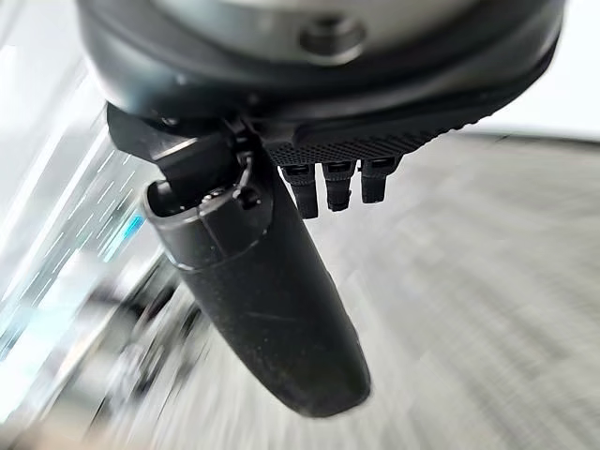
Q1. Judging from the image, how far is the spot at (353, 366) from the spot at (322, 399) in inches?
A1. About 0.6 inches.

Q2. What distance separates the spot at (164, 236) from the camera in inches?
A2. Maybe 2.5 inches.

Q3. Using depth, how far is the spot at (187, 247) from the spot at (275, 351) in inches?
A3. Looks like 1.5 inches.

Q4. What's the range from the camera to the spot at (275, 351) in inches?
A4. I'd estimate 3.1 inches.

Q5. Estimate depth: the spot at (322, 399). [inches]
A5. Close to 3.5 inches.

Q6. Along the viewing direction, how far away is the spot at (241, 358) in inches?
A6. 3.3 inches from the camera.

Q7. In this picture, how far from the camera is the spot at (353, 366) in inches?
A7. The spot at (353, 366) sits about 3.5 inches away.

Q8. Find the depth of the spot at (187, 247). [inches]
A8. Roughly 2.5 inches from the viewpoint.

